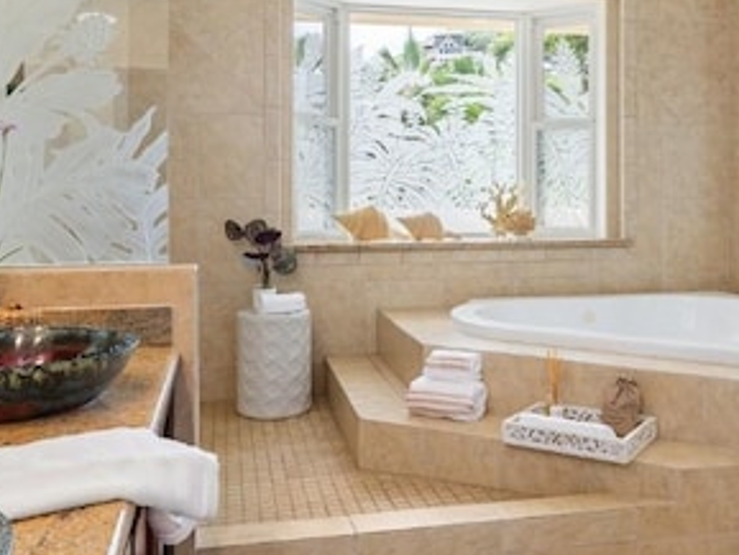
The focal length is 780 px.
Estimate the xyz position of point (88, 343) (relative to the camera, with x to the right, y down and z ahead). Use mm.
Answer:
(-595, 134, 1730)

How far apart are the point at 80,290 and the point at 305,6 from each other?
2501 millimetres

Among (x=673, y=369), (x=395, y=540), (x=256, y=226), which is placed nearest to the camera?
(x=395, y=540)

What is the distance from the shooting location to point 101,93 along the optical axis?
6.99ft

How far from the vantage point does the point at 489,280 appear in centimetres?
411

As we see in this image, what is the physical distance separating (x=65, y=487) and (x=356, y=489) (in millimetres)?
1789

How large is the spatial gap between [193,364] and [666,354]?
1702 mm

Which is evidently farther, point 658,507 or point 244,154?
point 244,154

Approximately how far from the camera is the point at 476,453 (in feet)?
8.87

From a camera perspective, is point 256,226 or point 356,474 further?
point 256,226

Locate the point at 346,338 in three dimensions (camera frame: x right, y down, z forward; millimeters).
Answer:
(-107, 294, 4005)

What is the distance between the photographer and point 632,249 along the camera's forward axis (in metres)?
4.23

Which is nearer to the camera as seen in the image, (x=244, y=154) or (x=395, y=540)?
(x=395, y=540)

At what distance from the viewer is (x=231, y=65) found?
378 centimetres

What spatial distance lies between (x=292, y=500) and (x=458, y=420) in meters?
0.63

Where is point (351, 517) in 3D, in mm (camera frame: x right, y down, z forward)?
(-46, 702, 2426)

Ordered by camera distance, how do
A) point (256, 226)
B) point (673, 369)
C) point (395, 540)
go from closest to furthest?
point (395, 540), point (673, 369), point (256, 226)

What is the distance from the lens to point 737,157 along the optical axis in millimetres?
4211

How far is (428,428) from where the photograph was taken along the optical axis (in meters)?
2.80

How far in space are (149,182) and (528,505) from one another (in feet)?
4.88

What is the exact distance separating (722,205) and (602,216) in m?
0.69

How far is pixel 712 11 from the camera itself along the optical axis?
414 centimetres

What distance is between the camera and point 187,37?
3739 mm
